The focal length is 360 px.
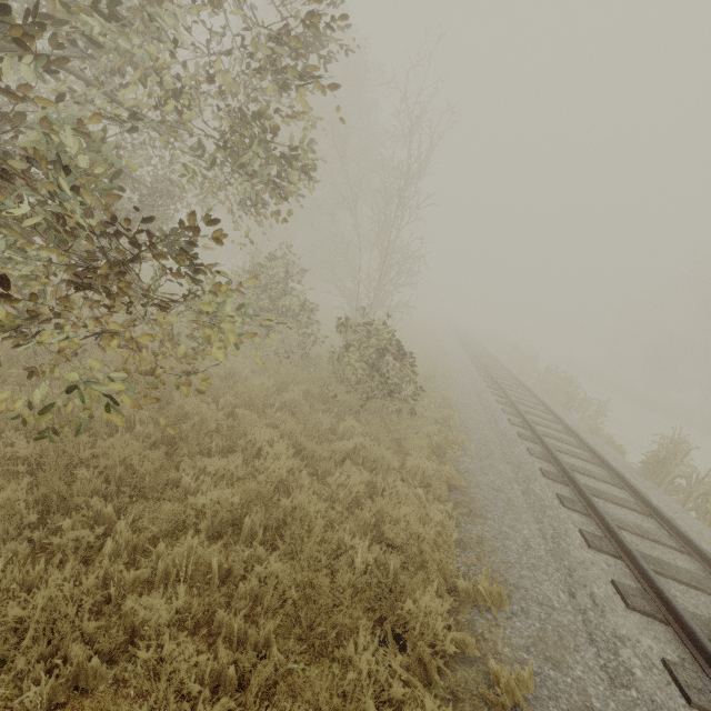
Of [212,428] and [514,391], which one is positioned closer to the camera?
[212,428]

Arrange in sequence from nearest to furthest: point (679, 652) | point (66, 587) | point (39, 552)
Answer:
point (66, 587), point (39, 552), point (679, 652)

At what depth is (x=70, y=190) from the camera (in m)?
2.71

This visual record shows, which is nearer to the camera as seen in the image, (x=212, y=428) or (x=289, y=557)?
(x=289, y=557)

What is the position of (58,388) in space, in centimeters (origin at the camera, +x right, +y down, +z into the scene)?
(-447, 49, 534)

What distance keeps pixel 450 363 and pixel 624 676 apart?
14.5 m

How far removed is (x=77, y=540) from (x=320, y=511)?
250cm

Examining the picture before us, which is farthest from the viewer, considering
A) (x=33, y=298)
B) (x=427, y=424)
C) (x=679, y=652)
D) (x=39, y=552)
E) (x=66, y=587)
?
(x=427, y=424)

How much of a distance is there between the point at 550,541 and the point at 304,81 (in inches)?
263

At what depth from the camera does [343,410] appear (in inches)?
321

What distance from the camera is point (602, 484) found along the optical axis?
7531 mm

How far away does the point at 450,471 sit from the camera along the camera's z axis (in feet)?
20.6

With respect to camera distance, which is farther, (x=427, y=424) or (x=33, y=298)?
(x=427, y=424)

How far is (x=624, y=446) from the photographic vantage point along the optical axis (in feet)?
51.3

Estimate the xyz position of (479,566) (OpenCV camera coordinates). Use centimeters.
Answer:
(153, 260, 438)

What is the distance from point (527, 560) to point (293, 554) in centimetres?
299

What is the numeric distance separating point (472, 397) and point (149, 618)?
10.9 meters

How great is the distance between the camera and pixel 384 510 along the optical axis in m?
4.66

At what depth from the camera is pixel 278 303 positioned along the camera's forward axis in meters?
9.68

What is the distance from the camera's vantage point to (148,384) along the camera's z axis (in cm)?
441

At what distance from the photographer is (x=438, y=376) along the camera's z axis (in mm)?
14789
